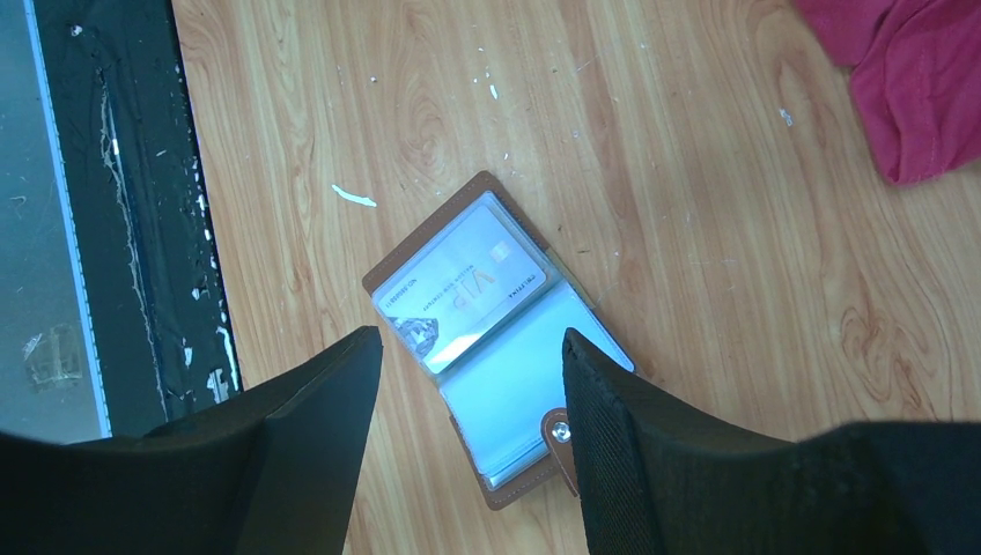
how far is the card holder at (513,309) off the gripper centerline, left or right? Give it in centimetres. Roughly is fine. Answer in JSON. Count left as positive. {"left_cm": -2}
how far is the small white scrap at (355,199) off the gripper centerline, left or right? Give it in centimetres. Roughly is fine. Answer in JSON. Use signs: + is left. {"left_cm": 8}
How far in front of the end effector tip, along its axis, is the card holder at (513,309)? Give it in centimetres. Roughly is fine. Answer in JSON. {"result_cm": 8}
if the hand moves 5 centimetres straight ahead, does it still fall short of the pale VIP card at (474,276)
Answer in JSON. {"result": true}
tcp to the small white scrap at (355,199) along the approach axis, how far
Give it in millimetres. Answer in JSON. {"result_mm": 155}
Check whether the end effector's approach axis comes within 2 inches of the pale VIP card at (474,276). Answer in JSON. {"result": false}
